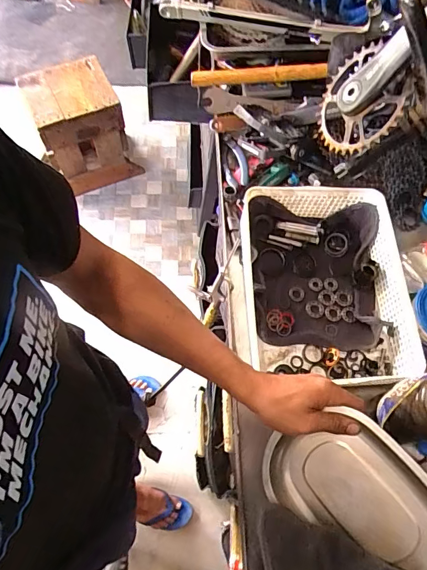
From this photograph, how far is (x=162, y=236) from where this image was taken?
1720 millimetres

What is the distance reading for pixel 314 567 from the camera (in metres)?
0.40

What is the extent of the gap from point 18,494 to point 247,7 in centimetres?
88.1

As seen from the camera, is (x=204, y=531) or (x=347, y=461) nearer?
(x=347, y=461)

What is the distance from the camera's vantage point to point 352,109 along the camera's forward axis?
538 mm

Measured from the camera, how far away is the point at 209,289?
0.73 metres

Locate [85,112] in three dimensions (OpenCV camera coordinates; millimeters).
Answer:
(-439, -591, 1445)

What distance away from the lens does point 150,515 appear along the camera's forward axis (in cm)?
120.9

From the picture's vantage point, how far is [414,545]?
0.42 m

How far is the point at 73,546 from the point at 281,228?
568 mm

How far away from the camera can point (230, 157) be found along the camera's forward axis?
82.1cm

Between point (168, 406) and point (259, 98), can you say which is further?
point (168, 406)

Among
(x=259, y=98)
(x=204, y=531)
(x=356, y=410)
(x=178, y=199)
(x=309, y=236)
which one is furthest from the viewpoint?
(x=178, y=199)

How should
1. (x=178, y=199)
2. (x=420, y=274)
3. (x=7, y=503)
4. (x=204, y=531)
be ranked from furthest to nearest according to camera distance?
1. (x=178, y=199)
2. (x=204, y=531)
3. (x=420, y=274)
4. (x=7, y=503)

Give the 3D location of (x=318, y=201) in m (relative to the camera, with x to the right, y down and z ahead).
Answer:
(0.182, -0.143, 0.718)

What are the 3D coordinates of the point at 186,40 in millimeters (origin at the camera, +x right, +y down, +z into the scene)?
(-78, -703, 1220)

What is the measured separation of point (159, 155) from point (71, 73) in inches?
18.87

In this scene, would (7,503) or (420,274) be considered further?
(420,274)

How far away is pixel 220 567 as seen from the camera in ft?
3.92

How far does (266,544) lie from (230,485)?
0.40 meters

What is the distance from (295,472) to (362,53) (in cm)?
54.0

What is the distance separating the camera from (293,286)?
70.2cm

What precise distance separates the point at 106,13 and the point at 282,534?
2398 mm
